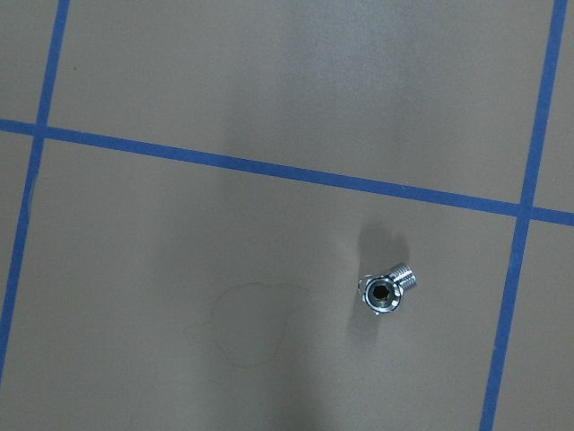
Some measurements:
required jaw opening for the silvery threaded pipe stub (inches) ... 1.0
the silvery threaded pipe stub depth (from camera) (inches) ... 11.3
